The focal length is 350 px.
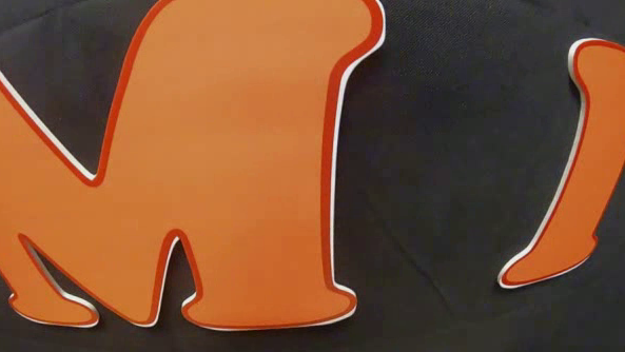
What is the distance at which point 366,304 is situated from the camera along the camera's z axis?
0.27 metres

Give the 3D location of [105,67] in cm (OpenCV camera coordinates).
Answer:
(-11.7, -7.6, 16.2)

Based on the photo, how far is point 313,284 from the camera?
9.81 inches

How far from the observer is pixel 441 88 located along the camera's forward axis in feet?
0.64

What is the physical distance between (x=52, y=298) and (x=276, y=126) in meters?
0.28

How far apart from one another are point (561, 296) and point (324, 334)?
306 mm

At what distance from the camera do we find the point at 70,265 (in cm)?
21.2

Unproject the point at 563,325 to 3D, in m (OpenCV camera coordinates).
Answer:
(0.384, 0.228, 0.352)

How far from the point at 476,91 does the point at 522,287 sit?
24.3 cm

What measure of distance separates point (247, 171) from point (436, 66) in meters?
0.14

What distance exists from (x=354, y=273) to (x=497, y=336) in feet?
0.86

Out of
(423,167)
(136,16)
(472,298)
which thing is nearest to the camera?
(136,16)

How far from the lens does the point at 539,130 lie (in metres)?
0.21

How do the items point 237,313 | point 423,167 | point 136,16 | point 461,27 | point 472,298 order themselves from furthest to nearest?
1. point 472,298
2. point 237,313
3. point 423,167
4. point 461,27
5. point 136,16

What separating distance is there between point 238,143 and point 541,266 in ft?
1.03

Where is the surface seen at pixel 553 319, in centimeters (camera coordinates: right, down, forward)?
(34.3, 20.5, 33.9)

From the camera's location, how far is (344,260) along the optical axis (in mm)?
244

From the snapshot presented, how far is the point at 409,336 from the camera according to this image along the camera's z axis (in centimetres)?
30.7

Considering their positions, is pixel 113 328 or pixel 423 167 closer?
pixel 423 167

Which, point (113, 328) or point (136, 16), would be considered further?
point (113, 328)

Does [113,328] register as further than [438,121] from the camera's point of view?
Yes

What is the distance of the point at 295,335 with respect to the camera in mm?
285

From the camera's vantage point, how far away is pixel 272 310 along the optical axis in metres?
0.26
